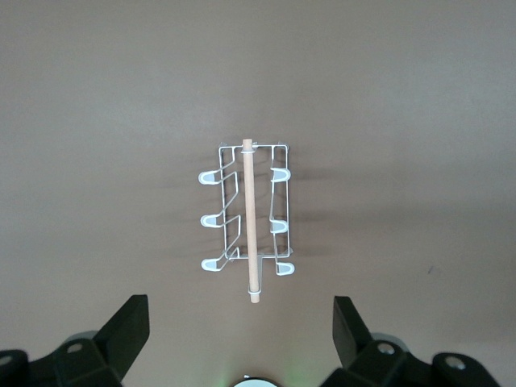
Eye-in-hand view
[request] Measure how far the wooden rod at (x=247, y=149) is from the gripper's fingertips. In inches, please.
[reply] about 12in
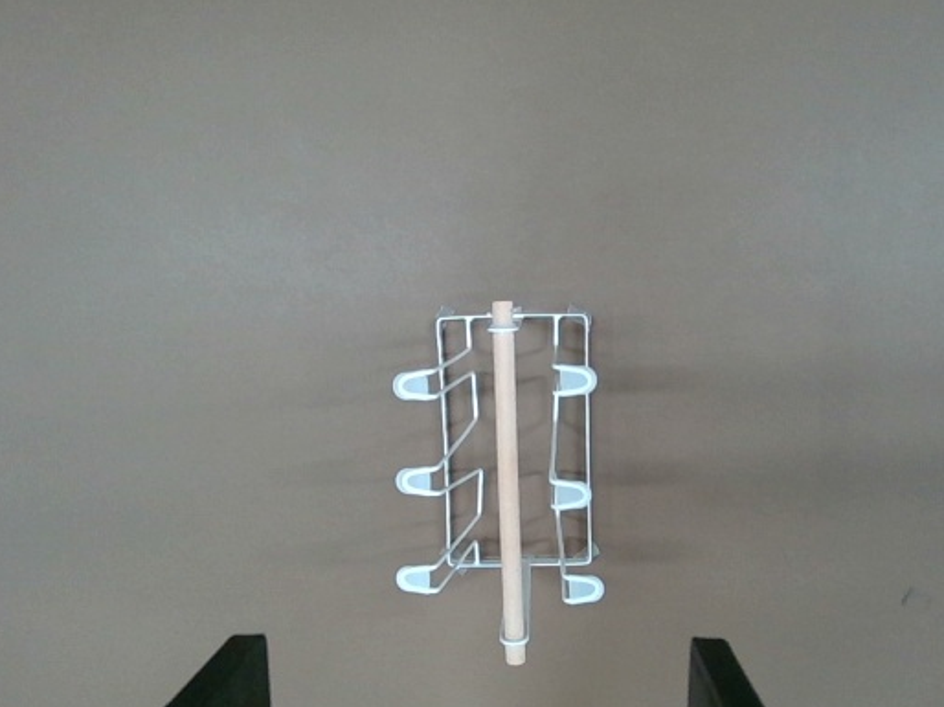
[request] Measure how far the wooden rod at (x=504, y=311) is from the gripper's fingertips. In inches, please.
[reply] about 13in
